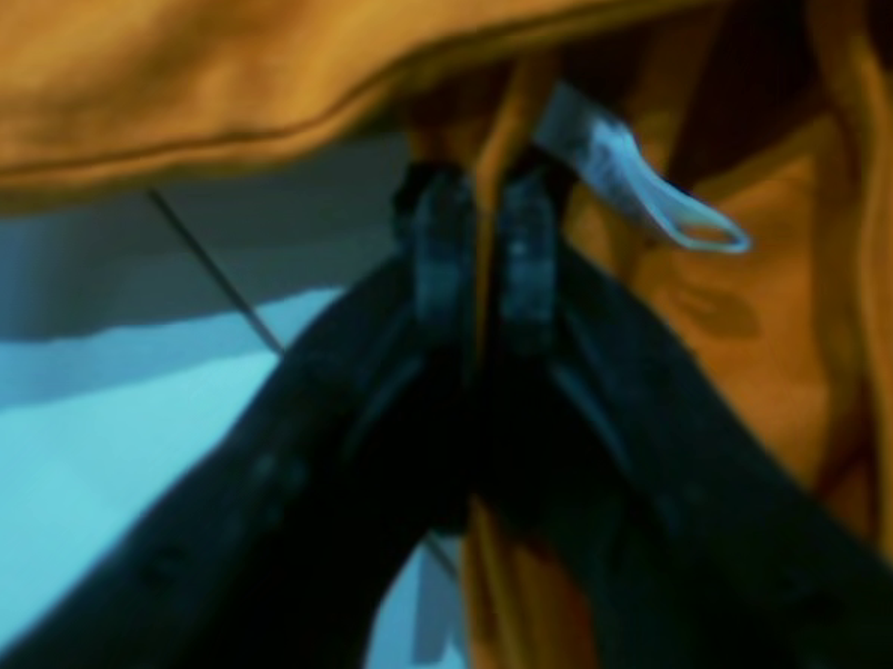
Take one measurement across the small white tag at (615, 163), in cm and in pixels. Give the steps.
Actual span ~ 3.4 cm
Opposite edges: (546, 106), (720, 251)
Span in pixels = sqrt((720 - 546)**2 + (251 - 106)**2) = 226 px
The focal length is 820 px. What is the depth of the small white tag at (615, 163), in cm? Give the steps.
Depth = focal length * actual span / span in pixels = 820 * 3.4 / 226 = 12.3 cm
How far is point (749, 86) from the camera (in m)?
0.13
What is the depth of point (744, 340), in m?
0.12
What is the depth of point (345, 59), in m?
0.10
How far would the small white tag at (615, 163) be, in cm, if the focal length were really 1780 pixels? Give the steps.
Depth = focal length * actual span / span in pixels = 1780 * 3.4 / 226 = 26.8 cm
